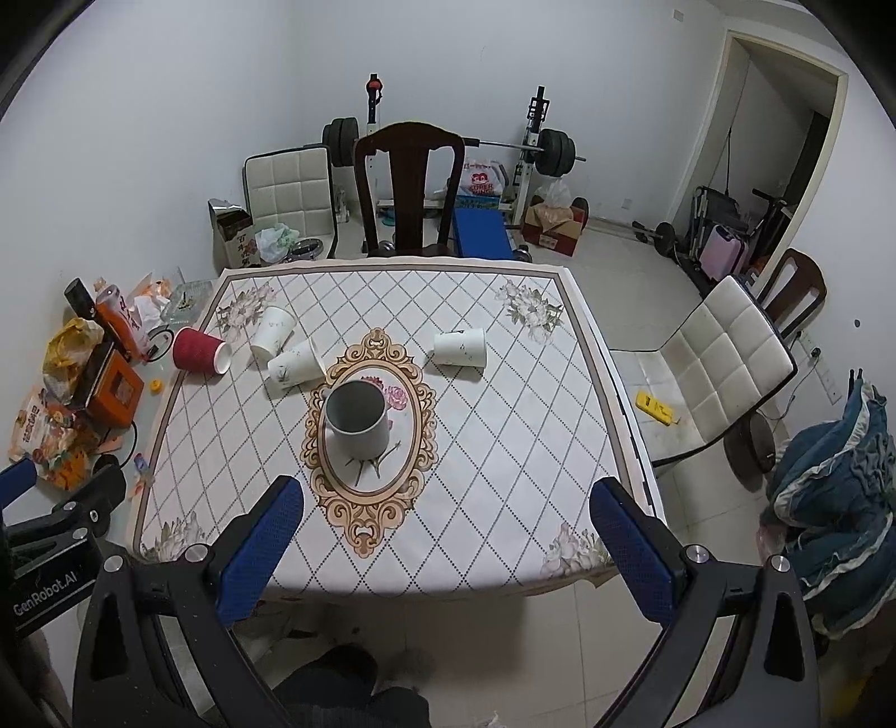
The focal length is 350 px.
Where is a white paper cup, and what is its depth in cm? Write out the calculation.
Position in the image: (458, 347)
Edges: (433, 348), (486, 348)
Span in the image = 486 - 433 = 53 px
Actual span ≈ 8.9 cm
Distance from the camera = focal length × actual span / span in the image = 350 × 8.9 / 53 = 58.8 cm
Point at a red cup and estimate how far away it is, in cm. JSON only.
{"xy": [200, 352], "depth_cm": 52.0}
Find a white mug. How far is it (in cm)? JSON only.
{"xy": [300, 365], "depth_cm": 53.0}
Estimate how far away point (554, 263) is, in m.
2.099
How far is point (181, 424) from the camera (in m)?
0.500
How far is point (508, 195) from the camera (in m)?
2.148
